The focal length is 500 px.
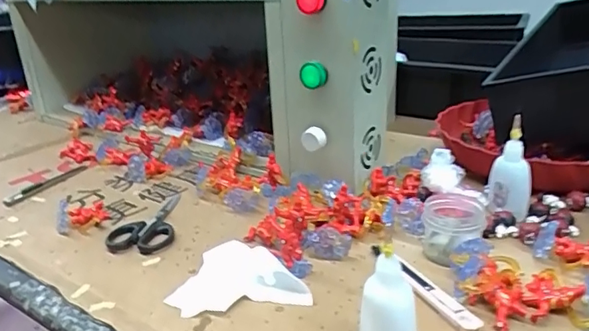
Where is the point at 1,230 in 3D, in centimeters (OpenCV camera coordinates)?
(-33.4, 7.5, 57.6)

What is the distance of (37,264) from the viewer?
491mm

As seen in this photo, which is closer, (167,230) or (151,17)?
(167,230)

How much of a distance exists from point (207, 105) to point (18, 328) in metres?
0.82

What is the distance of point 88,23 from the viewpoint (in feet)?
3.67

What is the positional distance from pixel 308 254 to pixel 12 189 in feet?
1.47

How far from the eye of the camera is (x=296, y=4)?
1.938 feet

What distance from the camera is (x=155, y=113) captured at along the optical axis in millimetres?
869

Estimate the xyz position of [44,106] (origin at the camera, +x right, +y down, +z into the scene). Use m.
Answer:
(-0.512, -0.121, 1.034)

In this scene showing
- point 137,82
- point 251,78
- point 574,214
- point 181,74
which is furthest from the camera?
point 137,82

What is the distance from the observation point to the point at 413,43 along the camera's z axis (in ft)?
4.61

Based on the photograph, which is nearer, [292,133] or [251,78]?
[292,133]

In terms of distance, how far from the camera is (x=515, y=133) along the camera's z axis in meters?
0.50

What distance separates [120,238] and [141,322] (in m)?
0.14

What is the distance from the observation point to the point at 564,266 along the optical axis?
43.1 cm

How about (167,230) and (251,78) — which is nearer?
(167,230)

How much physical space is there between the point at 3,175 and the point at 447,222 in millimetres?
636

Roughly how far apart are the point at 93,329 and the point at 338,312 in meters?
0.20

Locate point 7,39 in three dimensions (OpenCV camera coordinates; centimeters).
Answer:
(-77.9, -34.2, 137.0)

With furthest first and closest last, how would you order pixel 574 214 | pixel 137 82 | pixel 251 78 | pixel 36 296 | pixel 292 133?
pixel 137 82 → pixel 251 78 → pixel 292 133 → pixel 574 214 → pixel 36 296

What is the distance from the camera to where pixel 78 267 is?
1.586 ft

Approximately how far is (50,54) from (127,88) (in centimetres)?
19.5

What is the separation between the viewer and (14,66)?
54.83 inches
